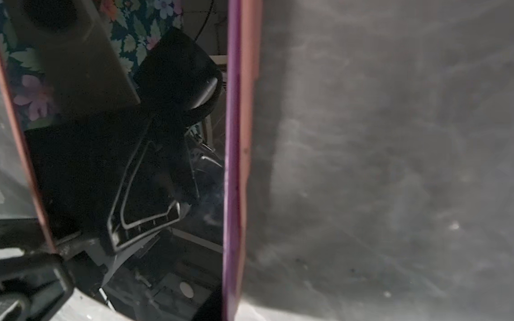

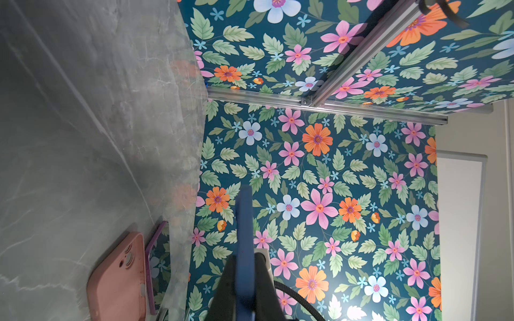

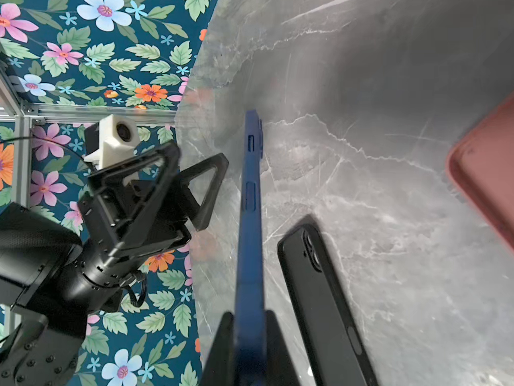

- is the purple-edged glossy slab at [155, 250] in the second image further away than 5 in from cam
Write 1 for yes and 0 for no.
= 1
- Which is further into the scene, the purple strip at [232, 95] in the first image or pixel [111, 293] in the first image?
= pixel [111, 293] in the first image
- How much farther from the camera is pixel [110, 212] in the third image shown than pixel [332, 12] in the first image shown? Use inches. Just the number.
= 5.3
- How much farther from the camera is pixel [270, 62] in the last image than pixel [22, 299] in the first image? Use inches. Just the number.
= 9.2
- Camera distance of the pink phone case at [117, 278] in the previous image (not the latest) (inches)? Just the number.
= 8.0
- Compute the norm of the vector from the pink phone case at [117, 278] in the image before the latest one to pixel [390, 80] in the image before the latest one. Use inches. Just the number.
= 28.7
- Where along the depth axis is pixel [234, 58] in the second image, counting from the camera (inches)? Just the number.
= 19.4
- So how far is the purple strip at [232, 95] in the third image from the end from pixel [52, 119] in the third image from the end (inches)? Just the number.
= 2.3
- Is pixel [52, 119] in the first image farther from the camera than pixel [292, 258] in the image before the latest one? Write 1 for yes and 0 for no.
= 0
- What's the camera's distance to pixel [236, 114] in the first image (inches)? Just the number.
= 3.0
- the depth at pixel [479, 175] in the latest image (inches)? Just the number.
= 5.7
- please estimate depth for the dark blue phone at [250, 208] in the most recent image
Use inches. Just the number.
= 3.9
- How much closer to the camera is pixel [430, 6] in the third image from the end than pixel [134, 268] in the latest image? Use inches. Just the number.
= 7.9
